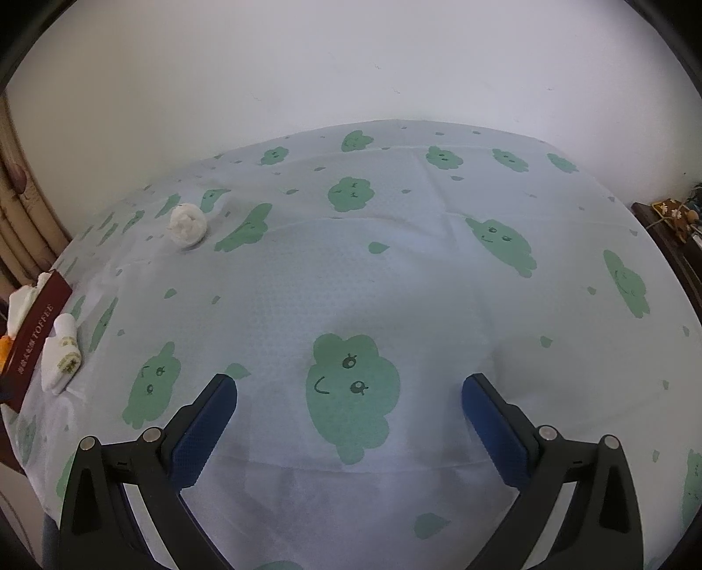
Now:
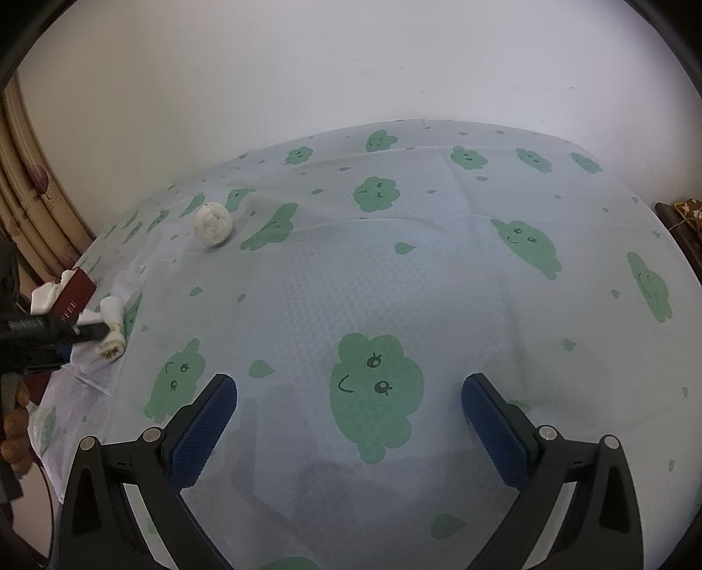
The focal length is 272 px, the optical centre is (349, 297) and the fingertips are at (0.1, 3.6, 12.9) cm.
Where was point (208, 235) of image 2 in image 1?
[182, 236]
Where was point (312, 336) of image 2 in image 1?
[285, 337]
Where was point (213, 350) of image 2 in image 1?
[189, 353]
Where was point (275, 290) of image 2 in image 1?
[249, 291]
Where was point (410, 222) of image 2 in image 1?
[384, 221]
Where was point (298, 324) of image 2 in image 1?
[270, 325]
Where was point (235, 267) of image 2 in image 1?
[209, 269]
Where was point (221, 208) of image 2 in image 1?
[196, 208]
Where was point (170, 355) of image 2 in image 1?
[146, 359]
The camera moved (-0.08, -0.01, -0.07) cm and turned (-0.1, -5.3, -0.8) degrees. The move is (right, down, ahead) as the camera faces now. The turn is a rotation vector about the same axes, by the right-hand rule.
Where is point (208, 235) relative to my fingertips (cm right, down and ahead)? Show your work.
Same point in image 1: (182, 236)
Lens distortion: too large to triangulate
Estimated depth ≈ 23.3 cm
Right of the camera ≈ -13.6 cm
Down from the camera ≈ -6.0 cm
From the fingertips = (right, down, depth) − fingertips = (-13.6, -6.0, 23.3) − (0.1, 3.6, 12.9) = (-13.7, -9.6, 10.4) cm
If I closed now, would that point be between the fingertips? no
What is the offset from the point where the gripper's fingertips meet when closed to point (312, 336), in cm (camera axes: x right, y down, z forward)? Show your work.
Same point in image 1: (285, 337)
Lens distortion: small
Corrected for the turn = (285, 337) rotated by (0.1, 5.3, 0.8) degrees = (311, 335)
Disparity in x = 311 − 312 = -1 px, too small to triangulate
Estimated depth ≈ 15.2 cm
Right of the camera = (x − centre x) × depth ÷ focal length = (312 − 349) × 15.2 ÷ 272 = -2.1 cm
Down from the camera = (y − centre y) × depth ÷ focal length = (336 − 297) × 15.2 ÷ 272 = 2.2 cm
From the fingertips = (right, down, depth) − fingertips = (-2.1, 2.2, 15.2) − (0.1, 3.6, 12.9) = (-2.2, -1.4, 2.3) cm
If I closed now, would that point be between the fingertips? no
